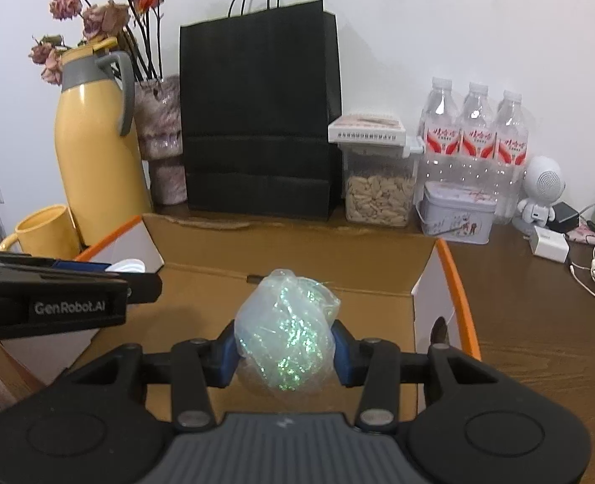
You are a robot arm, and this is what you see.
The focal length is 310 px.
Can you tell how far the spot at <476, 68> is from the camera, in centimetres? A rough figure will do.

about 40 cm

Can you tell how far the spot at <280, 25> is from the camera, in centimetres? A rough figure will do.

about 36 cm

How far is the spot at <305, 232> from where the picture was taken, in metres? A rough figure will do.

about 0.30 m

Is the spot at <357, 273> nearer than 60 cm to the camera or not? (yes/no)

yes

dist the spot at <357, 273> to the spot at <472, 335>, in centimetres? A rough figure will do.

about 15 cm

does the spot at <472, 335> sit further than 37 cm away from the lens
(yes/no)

no

